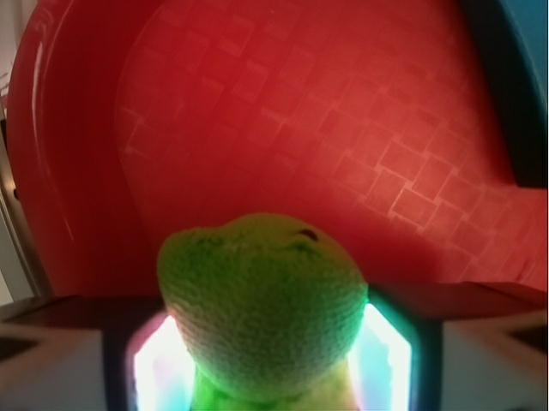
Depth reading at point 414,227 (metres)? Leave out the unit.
0.073

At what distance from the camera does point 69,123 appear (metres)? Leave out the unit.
0.065

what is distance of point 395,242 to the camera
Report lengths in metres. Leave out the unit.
0.074

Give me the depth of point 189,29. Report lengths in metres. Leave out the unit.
0.067

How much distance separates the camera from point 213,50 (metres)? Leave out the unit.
0.068

